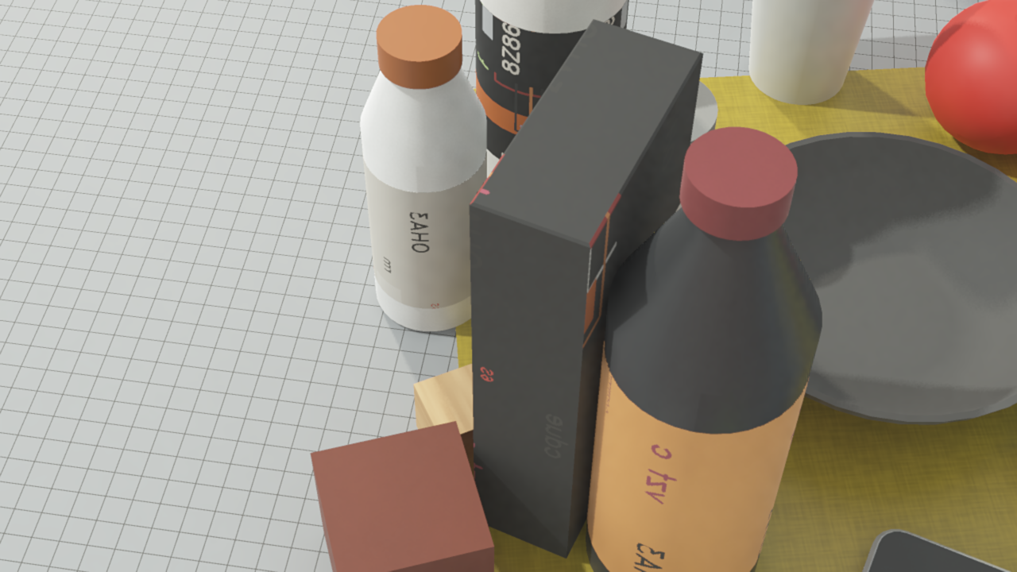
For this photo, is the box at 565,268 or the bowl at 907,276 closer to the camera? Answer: box
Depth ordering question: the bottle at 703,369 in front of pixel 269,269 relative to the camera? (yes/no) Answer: Yes.
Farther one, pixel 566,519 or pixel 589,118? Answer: pixel 566,519
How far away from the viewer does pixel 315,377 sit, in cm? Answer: 59.7
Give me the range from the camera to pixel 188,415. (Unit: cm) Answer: 58.5
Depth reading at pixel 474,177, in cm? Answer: 55.4
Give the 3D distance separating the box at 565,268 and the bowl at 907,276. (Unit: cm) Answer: 25.5
